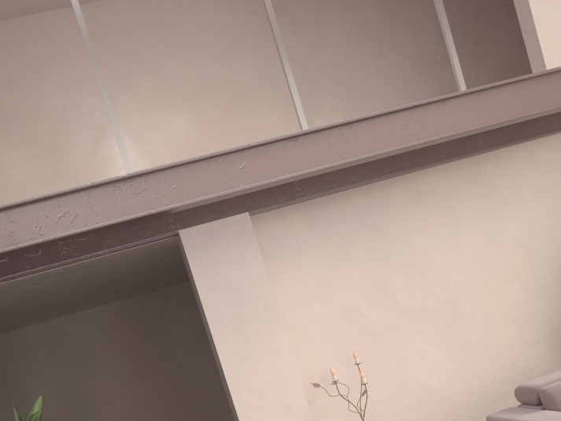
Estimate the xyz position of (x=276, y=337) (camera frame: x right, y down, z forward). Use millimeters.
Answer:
(-27, 701, 3970)

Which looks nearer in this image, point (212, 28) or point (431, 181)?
point (431, 181)

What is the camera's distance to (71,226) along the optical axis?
11.2ft

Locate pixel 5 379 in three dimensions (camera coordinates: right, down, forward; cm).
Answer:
(-237, 144, 614)

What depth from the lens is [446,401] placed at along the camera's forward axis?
422 centimetres

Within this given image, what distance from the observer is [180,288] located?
6522mm

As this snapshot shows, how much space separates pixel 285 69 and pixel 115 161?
2.72 meters

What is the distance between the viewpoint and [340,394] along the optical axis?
3962 mm

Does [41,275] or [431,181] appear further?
[431,181]

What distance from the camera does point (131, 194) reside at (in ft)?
11.5

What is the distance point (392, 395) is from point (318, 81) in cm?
317

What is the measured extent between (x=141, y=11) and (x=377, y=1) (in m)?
1.99

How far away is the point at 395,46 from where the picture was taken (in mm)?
6648

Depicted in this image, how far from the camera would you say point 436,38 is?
672 cm

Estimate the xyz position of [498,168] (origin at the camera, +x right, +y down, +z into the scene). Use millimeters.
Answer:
(1369, -258, 4578)

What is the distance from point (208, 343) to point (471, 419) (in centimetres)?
290

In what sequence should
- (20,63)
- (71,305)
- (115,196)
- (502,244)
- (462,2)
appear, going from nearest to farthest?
(115,196), (502,244), (71,305), (20,63), (462,2)

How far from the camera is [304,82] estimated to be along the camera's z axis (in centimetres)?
646

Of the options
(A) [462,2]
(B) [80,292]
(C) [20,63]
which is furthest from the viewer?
(A) [462,2]

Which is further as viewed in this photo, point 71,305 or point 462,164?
point 71,305

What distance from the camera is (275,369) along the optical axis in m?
3.93

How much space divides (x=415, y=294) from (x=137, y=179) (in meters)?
1.81

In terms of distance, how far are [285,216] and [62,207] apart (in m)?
1.35
